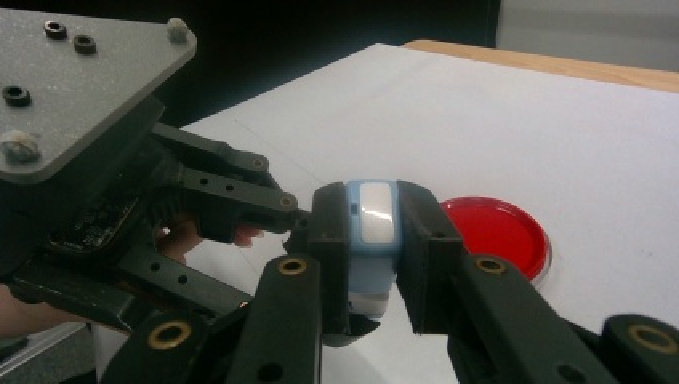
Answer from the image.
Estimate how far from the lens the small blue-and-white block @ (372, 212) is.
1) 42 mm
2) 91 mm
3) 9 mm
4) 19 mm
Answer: 2
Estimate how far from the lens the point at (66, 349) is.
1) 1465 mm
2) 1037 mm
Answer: 2
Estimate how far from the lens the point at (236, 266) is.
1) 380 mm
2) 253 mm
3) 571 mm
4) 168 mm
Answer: 2
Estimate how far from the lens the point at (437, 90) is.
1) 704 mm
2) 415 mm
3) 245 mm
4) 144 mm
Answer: 2
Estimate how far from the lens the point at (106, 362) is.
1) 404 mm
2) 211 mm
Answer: 2
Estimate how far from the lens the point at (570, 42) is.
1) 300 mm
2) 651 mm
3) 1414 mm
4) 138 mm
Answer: 3
